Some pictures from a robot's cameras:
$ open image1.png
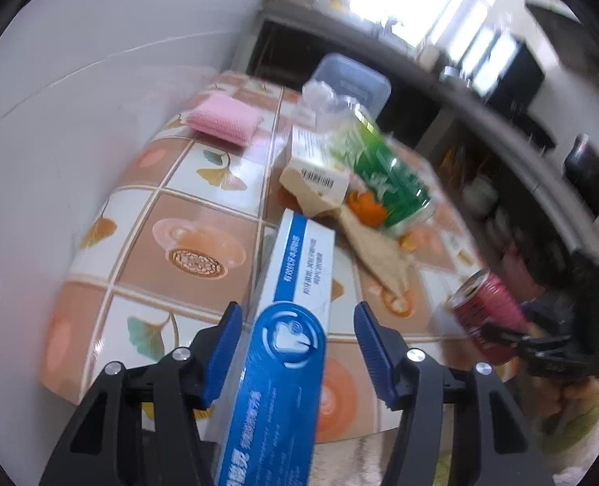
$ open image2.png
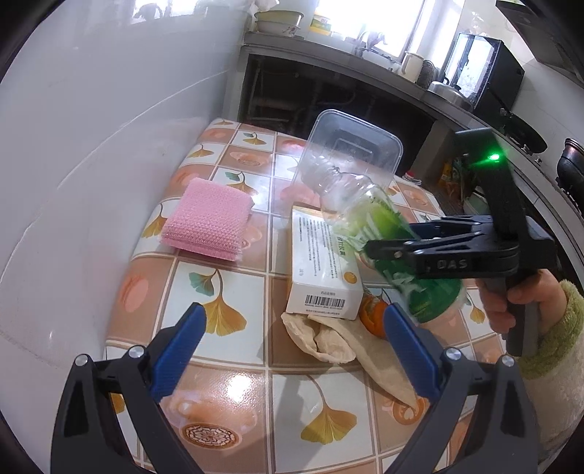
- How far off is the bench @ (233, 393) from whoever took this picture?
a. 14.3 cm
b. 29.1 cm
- a. 14.3 cm
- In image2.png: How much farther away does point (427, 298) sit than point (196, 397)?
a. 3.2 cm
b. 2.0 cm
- a. 3.2 cm
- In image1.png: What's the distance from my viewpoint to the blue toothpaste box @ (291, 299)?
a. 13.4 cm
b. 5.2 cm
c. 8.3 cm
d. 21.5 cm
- a. 13.4 cm
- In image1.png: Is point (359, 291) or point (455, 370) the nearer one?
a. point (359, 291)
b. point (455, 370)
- b. point (455, 370)
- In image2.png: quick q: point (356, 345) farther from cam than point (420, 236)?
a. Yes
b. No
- b. No
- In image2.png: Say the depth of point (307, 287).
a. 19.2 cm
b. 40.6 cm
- a. 19.2 cm
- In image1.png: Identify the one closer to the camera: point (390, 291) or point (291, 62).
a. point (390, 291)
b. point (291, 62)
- a. point (390, 291)
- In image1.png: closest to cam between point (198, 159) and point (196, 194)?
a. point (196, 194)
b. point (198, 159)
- a. point (196, 194)
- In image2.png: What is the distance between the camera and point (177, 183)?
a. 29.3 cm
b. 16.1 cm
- a. 29.3 cm
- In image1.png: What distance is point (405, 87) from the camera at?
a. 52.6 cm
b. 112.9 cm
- b. 112.9 cm
